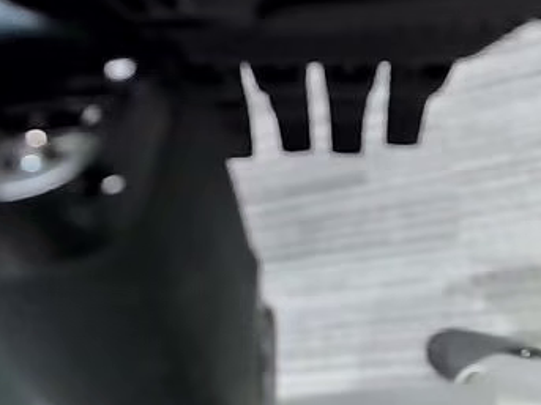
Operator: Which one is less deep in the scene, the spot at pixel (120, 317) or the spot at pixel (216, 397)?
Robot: the spot at pixel (120, 317)
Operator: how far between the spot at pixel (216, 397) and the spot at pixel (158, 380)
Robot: 0.8 in
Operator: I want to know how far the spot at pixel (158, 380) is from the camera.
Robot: 3.8 in
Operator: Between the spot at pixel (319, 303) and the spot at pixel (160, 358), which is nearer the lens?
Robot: the spot at pixel (160, 358)
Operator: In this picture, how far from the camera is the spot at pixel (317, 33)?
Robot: 2.5 in
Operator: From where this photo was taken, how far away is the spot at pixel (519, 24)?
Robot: 2.3 in
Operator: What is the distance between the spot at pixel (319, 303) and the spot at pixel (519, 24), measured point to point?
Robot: 23.5 in
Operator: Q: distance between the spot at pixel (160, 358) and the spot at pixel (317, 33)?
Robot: 2.5 in
